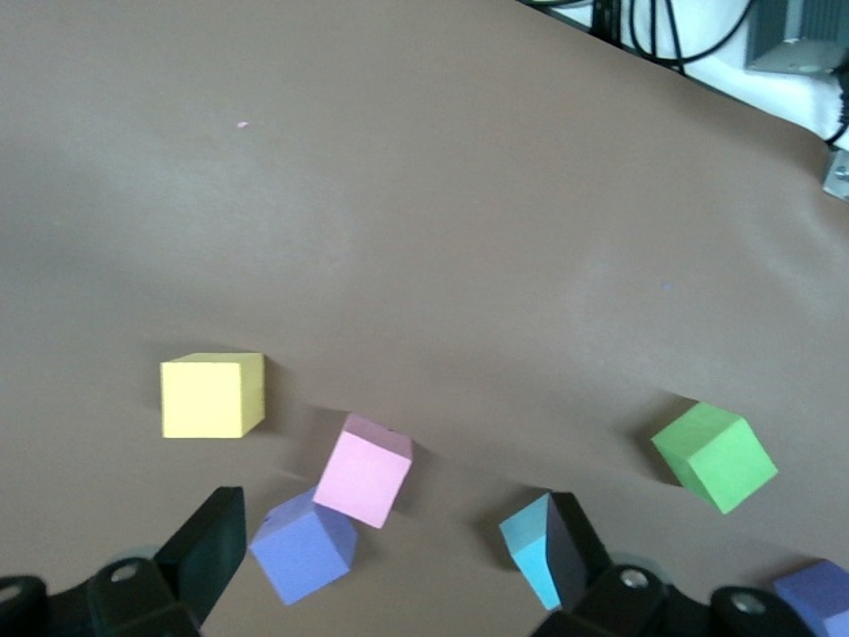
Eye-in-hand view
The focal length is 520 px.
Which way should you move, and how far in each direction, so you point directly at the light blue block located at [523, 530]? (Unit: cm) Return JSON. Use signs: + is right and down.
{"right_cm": 9.3, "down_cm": 14.2}
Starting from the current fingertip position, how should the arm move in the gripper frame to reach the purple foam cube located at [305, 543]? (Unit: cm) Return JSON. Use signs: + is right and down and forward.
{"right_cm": -8.8, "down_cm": 13.4, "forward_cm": 23.4}
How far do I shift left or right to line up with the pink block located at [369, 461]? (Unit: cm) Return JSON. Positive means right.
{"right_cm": -3.7}
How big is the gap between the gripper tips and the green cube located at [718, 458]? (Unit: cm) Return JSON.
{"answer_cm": 36.7}
